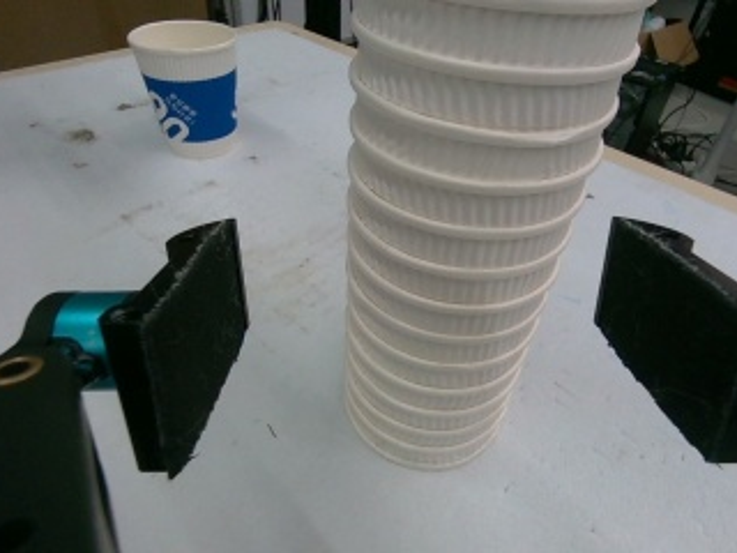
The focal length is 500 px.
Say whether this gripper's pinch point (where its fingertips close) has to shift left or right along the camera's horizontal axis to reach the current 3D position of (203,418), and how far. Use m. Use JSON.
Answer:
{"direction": "left", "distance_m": 0.042}

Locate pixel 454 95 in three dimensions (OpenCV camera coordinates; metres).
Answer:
(0.020, -0.043, 0.117)

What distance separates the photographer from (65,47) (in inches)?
66.51

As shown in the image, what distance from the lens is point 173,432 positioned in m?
0.080

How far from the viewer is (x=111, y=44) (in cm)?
174.9

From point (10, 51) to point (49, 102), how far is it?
152.1cm

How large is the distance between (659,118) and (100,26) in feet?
6.437

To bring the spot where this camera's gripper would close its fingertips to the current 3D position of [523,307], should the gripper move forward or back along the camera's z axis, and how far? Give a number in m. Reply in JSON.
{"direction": "forward", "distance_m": 0.056}

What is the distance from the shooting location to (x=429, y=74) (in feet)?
0.384

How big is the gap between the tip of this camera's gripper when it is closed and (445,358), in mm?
68

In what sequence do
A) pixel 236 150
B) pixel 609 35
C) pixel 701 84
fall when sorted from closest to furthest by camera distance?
pixel 609 35 < pixel 236 150 < pixel 701 84

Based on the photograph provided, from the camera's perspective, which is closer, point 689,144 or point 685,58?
point 689,144

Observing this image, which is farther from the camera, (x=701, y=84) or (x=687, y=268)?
(x=701, y=84)

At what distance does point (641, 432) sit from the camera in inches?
9.59

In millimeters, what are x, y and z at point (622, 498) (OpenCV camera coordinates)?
(113, 99, 218)

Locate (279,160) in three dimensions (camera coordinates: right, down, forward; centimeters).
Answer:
(-7.6, -10.0, 43.1)

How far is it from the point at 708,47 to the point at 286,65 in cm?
263.0

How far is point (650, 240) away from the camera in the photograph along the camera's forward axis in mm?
94

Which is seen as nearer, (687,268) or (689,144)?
(687,268)

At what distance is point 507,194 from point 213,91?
12.96 inches

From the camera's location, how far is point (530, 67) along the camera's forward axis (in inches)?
4.33

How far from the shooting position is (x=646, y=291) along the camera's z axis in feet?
0.309

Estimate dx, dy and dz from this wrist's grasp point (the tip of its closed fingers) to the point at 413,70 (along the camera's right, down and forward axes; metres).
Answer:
(-0.001, -0.055, 0.006)

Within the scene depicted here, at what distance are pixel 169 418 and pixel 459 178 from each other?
0.088m

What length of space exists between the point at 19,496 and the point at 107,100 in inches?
21.50

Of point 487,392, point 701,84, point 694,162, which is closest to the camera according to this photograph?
point 487,392

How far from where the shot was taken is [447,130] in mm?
121
